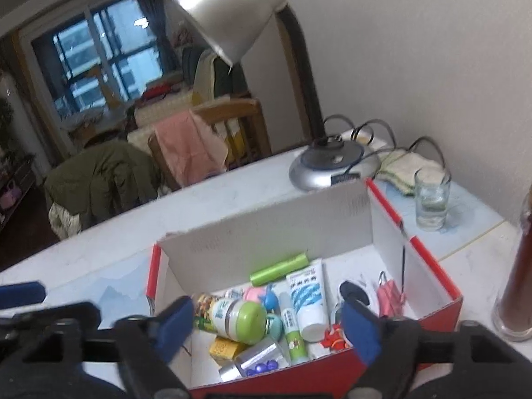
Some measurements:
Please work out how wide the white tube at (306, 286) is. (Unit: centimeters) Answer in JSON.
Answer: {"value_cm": 3.9}
